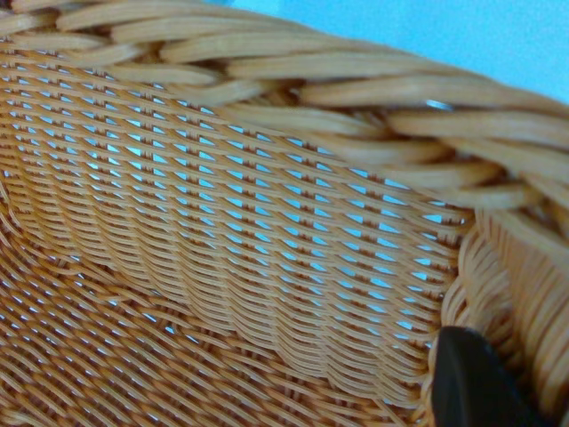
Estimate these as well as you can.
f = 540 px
- How far is the surface at (468, 27) from where the picture was taken, in mm? A rough figure will do. Just the number.
= 308
- How far is the surface at (417, 14) from where the picture was taken, in mm? A rough figure will do. Just the number.
= 328
- How far is the surface at (458, 28) from where the picture was taken, in mm? A rough figure will do. Just the number.
= 312
- How far is the surface at (470, 44) from where the picture was taken, in mm? A rough figure will do. Just the number.
= 308
- How far is the surface at (516, 49) from where the picture was taken, in mm? A rough figure will do. Just the number.
= 291
